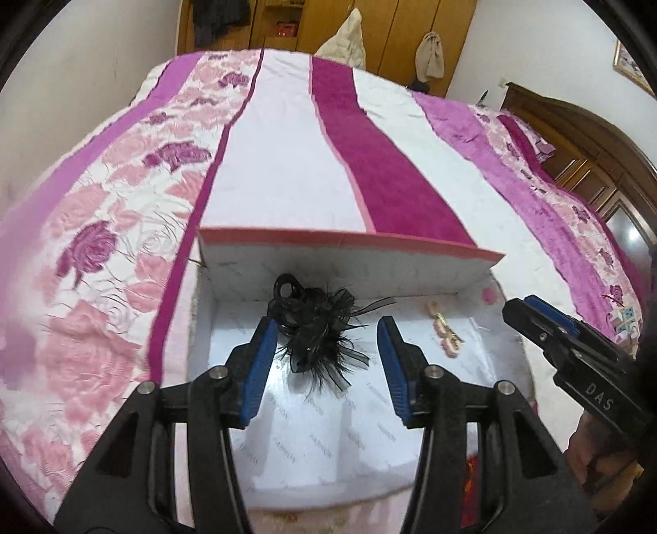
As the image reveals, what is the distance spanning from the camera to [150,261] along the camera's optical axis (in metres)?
0.199

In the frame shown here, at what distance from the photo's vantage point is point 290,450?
138 mm

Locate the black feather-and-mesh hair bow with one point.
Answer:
[318,329]

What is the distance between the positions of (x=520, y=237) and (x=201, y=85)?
0.999 meters

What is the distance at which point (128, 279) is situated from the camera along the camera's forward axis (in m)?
0.179

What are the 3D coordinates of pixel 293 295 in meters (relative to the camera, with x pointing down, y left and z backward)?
(0.026, 0.023, -0.192)

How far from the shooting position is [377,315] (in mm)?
229

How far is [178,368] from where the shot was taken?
0.507ft

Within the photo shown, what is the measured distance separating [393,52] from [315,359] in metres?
2.619

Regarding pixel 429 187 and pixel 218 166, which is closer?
pixel 218 166

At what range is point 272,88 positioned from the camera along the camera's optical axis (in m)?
0.664

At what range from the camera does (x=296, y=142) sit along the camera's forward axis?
1.424 feet

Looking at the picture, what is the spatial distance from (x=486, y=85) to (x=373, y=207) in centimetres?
226.7

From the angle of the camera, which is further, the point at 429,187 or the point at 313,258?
the point at 429,187

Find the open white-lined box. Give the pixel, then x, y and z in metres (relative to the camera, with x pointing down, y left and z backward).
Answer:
(411, 279), at (0.017, -0.081, -0.225)

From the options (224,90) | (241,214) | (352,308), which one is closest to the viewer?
(352,308)

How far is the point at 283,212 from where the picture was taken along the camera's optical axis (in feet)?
0.953

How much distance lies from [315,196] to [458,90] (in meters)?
2.567

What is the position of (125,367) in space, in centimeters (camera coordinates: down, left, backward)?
(8.4, 15.9, -14.2)
